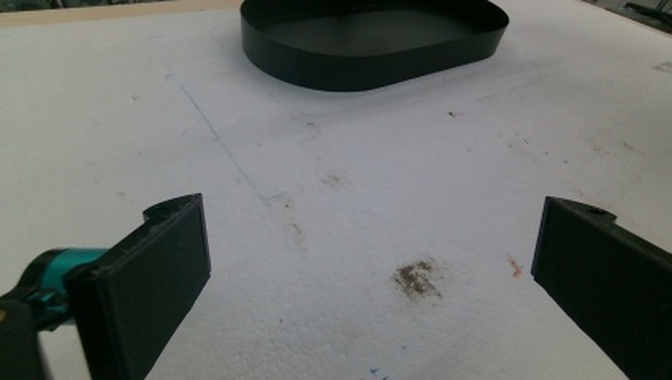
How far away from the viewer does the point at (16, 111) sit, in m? Looking through the camera, the point at (16, 111) is about 0.216 m away.
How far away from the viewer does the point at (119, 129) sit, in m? Looking through the camera, the point at (119, 129) is about 0.219 m away.
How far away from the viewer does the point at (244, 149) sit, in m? Looking through the camera, the point at (244, 149) is about 0.221 m away.
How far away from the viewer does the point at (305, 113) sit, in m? Looking through the camera, the point at (305, 113) is about 0.259 m away.
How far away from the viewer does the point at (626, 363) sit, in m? Looking through the camera, the point at (626, 363) is about 0.069 m away.
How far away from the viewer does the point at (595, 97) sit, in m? Looking through the camera, the point at (595, 97) is about 0.362 m away.
